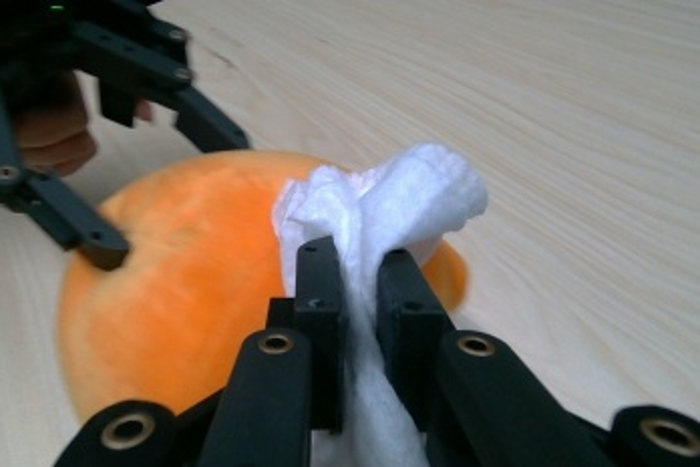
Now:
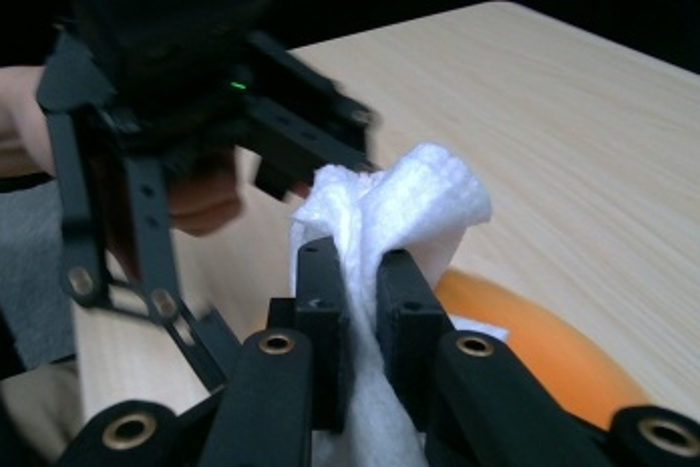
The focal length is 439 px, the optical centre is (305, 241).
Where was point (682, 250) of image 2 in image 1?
[540, 122]
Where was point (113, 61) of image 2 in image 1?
out of view
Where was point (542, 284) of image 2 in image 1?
hidden
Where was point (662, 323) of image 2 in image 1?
[523, 190]
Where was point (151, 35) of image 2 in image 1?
out of view
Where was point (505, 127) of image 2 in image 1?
[374, 40]
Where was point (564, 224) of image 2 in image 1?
[430, 118]
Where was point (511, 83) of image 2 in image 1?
out of view
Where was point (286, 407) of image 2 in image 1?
on the gripper
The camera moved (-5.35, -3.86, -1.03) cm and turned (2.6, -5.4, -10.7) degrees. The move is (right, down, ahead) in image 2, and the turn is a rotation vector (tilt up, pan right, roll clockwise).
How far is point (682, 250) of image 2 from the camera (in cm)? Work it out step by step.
Match in image 1: (540, 122)
Lens distortion: small
Corrected for the turn = (540, 122) rotated by (-2.6, 5.4, 10.7) degrees = (611, 188)
Shift in x = 611 - 682 = -71 px
Pixels from centre = 611 - 305 = 306 px
Depth = (focal length × move right - pixels from centre × move ahead) / shift = (439 × (-5.35) - 306 × (-1.03)) / (-71) = (-2348.65 - (-315.18)) / (-71) = -2033.47 / (-71) = 28.6 cm
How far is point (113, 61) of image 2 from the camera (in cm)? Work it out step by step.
Match in image 1: out of view, so can't triangulate
Depth ≈ 12.4 cm
